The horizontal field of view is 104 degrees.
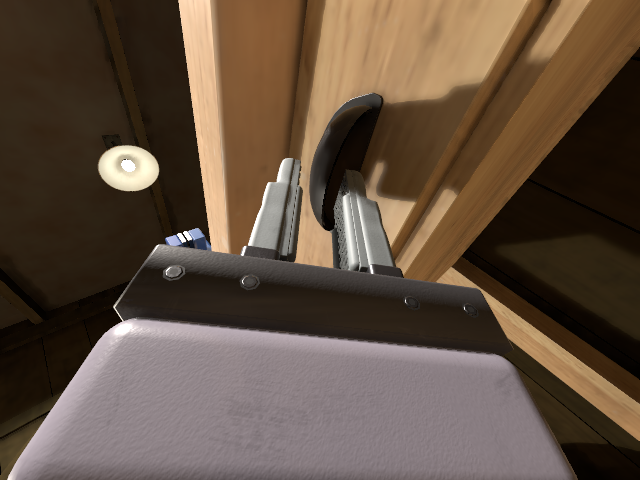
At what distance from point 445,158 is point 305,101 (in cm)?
10.7

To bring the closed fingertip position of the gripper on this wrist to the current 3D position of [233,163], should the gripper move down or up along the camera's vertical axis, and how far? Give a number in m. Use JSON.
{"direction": "up", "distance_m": 0.025}

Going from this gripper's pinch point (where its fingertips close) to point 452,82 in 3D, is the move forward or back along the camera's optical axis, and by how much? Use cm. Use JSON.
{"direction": "back", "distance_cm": 4.0}

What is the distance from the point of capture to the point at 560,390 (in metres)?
0.644

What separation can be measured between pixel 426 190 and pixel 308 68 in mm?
113

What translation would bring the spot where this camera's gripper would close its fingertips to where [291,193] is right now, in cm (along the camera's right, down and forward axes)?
(-1.2, 1.2, -3.8)

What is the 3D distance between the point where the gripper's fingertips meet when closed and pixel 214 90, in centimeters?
8.9

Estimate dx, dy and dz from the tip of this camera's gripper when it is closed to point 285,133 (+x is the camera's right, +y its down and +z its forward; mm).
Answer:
(-28, -54, 53)

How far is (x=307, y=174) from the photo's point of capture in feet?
0.669

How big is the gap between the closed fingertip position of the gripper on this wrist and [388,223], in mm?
52

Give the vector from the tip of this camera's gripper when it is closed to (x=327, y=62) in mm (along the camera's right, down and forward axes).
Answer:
(5, -77, 3)

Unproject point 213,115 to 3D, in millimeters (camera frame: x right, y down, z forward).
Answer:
(-72, -84, 168)

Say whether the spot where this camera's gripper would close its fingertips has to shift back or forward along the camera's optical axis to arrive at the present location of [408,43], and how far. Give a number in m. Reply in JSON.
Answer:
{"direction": "back", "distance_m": 0.033}

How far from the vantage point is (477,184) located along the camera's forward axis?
0.154m

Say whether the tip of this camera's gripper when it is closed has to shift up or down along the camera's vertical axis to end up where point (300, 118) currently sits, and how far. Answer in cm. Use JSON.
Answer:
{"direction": "up", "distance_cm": 5.9}

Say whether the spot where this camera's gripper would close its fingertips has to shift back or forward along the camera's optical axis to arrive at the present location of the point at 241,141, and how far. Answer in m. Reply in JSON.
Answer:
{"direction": "forward", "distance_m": 0.031}

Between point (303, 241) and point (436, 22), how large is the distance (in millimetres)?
180

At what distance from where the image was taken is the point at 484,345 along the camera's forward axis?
0.204 ft

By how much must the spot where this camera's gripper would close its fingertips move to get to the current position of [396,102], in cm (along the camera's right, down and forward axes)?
(4.1, -4.0, -1.9)

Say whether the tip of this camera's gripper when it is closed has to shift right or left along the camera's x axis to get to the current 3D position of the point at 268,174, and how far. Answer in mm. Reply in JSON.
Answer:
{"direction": "left", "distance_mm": 45}
